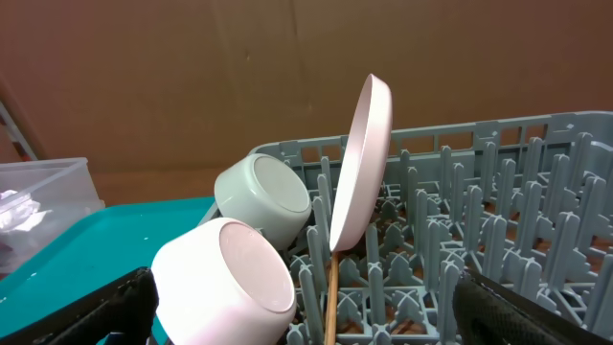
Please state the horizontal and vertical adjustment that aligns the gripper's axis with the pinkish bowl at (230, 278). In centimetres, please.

4.8 cm left, 7.5 cm down

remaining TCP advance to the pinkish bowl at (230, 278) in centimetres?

8.2 cm

